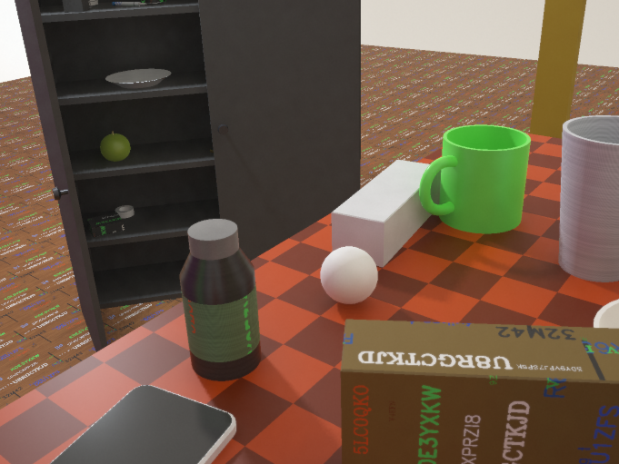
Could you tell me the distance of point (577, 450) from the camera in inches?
10.96

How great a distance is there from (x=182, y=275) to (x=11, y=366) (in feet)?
4.676

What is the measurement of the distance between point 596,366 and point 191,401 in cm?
22.2

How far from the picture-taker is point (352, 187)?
1829 mm

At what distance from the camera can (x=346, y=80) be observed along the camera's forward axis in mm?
1691

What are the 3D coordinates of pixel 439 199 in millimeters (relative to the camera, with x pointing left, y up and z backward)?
(-128, 32, -634)

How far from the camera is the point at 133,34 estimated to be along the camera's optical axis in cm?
173.2

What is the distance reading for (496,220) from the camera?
576 millimetres

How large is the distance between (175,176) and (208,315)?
62.89 inches

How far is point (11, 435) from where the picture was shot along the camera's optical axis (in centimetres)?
36.9

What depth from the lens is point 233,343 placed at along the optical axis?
39.6 centimetres

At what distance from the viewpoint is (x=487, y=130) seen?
61.3cm

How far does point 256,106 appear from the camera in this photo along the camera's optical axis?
1.668 meters

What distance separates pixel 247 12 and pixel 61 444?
53.96 inches

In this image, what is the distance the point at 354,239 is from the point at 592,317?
0.613 ft

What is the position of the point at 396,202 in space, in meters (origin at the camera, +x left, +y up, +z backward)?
(-0.074, 0.025, -0.546)

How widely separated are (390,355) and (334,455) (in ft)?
0.322

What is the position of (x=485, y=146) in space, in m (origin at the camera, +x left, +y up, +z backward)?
(-0.170, 0.083, -0.620)
